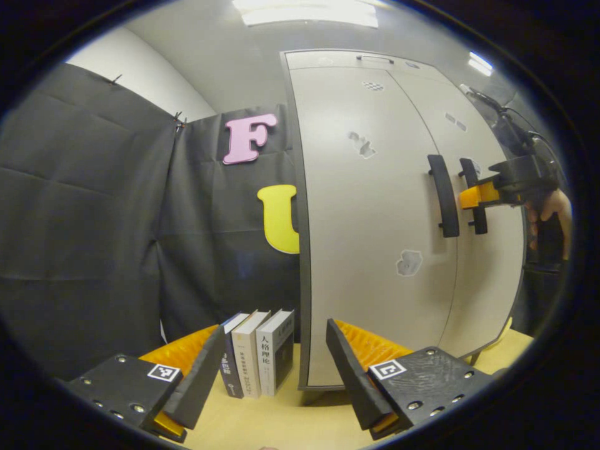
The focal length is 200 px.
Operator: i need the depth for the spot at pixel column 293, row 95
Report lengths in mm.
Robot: 353 millimetres.
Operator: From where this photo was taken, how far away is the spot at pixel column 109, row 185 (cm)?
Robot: 56.0 centimetres.
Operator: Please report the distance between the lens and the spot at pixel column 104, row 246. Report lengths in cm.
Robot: 50.6 centimetres.
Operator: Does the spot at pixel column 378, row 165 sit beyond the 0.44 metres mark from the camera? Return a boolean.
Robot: False
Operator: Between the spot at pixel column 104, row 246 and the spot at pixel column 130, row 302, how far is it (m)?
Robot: 0.297 metres.
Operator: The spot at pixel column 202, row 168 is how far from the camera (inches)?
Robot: 35.7 inches.
